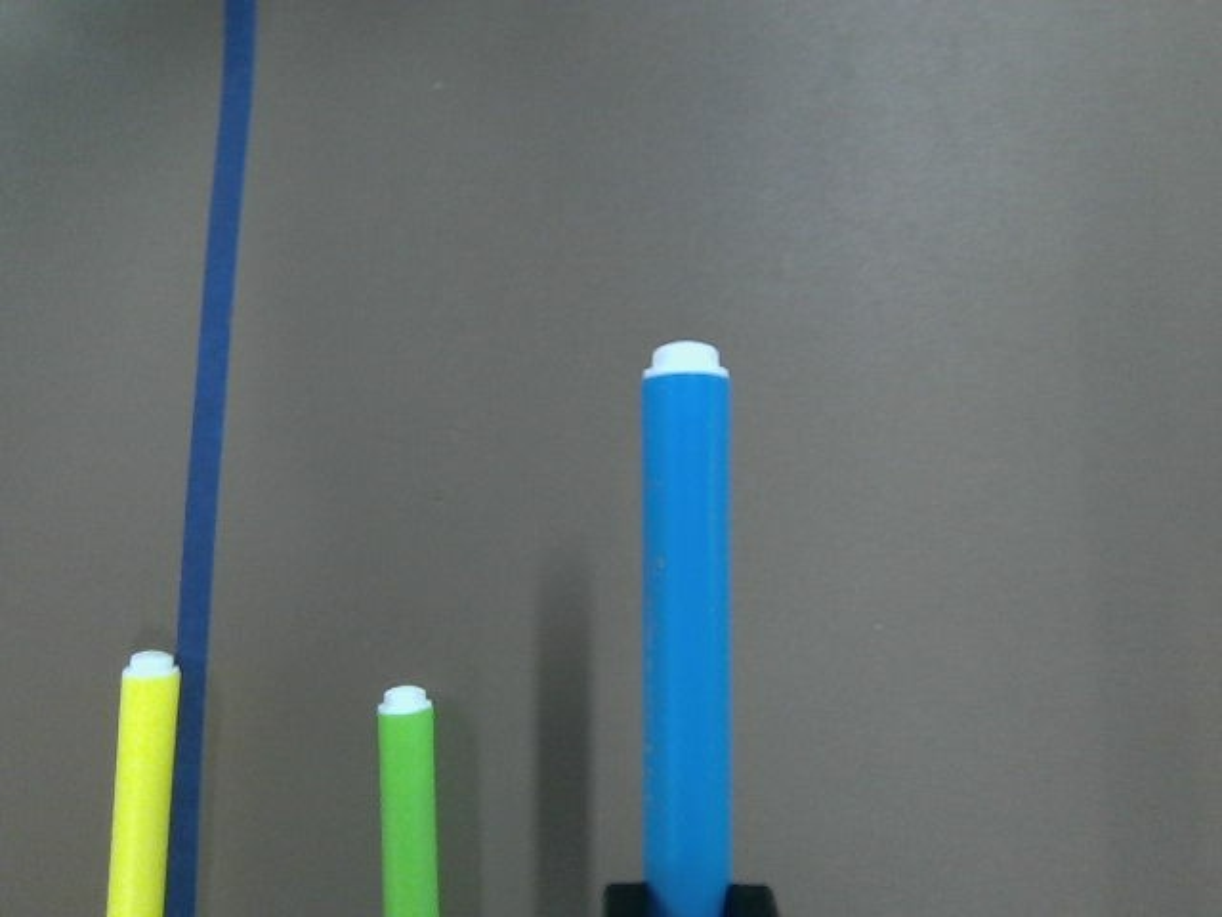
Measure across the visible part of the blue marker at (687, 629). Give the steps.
Physical span ≈ 1.5 cm
Opposite edges: (644, 629), (728, 629)
Span in the image = 728 - 644 = 84 px
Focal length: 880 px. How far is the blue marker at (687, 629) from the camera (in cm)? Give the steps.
Depth = focal length * physical span / span in the image = 880 * 1.5 / 84 = 15.7 cm
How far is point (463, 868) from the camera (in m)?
0.26
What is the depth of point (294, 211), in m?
0.28
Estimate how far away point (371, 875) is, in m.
0.26
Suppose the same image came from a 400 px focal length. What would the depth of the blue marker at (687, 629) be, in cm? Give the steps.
Depth = focal length * physical span / span in the image = 400 * 1.5 / 84 = 7.1 cm
